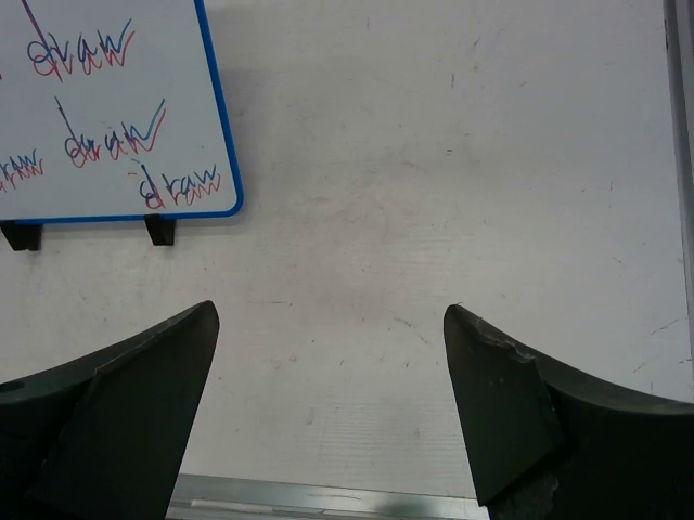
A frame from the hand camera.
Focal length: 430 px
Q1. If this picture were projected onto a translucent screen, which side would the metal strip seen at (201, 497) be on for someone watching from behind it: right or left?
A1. right

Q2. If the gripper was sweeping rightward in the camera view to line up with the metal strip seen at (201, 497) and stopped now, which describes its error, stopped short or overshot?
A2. overshot

